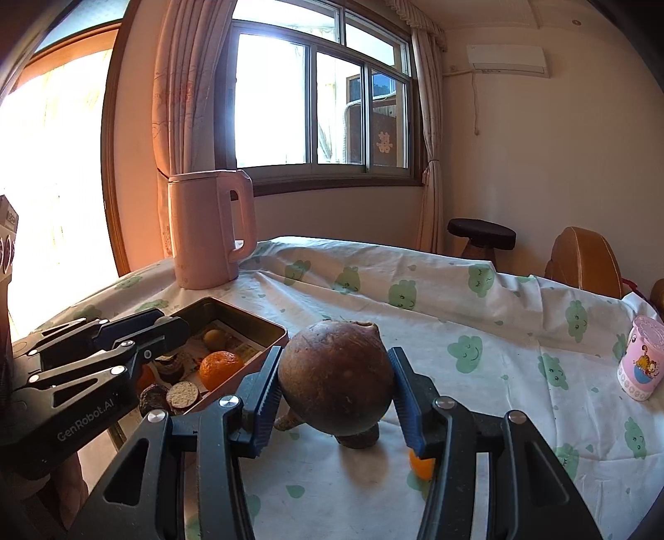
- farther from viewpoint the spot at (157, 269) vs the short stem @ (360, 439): the spot at (157, 269)
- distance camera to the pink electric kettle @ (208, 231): 41 cm
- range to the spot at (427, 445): 6 cm
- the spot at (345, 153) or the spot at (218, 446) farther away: the spot at (345, 153)
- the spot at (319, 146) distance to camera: 142 cm
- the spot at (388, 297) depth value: 38 cm
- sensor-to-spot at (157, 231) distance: 90 cm
